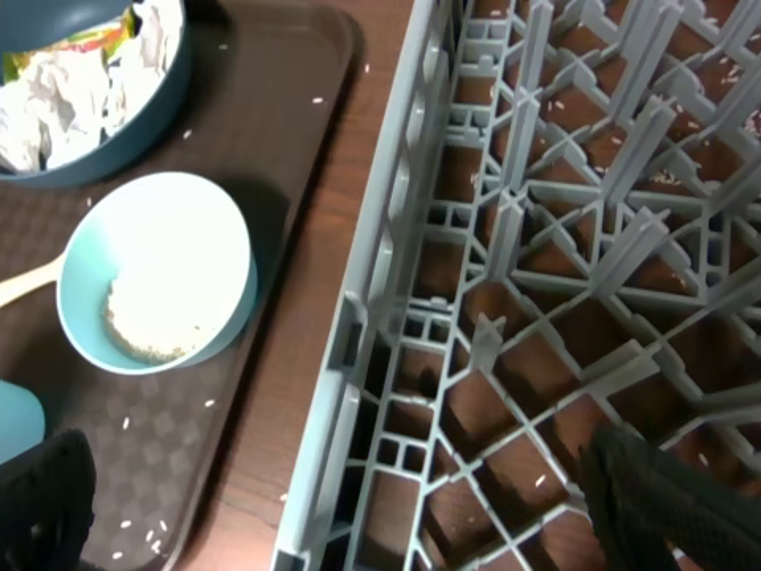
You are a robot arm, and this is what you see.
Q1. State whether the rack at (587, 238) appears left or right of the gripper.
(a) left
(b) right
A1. b

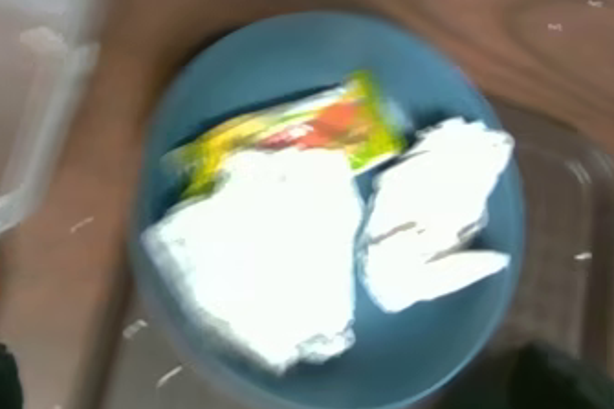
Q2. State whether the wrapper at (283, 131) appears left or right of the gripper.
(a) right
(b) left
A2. a

